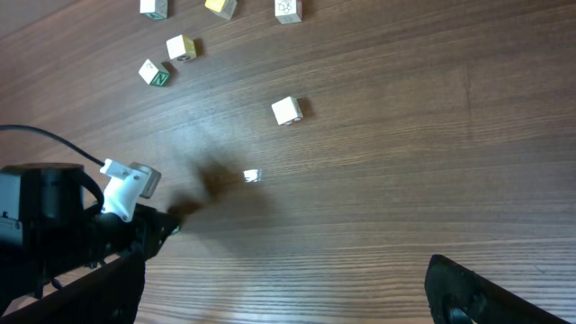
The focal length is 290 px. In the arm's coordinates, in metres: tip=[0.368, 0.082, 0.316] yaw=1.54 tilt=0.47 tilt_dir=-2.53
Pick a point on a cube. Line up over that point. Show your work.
Cube: at (286, 108)
Where the gripper would land: (354, 174)
Error right in the image ≈ -0.092 m
Error up in the image ≈ 0.090 m
Image right, in the arm's axes = (cos(yaw), sin(yaw)) = (cos(1.54), sin(1.54)) = (0.031, 1.000)
Image up, in the arm's axes = (-sin(yaw), cos(yaw)) = (-1.000, 0.031)
Move = error right × image right + error up × image up = -0.092 × (0.031, 1.000) + 0.090 × (-1.000, 0.031) = (-0.093, -0.089) m
Target = tip + move = (0.368, 0.082) + (-0.093, -0.089) = (0.275, -0.007) m
Length of the move = √((-0.093)² + (-0.089)²) = 0.129 m
Lined up before the move (within 0.02 m)? 0.129 ≥ 0.02, so no
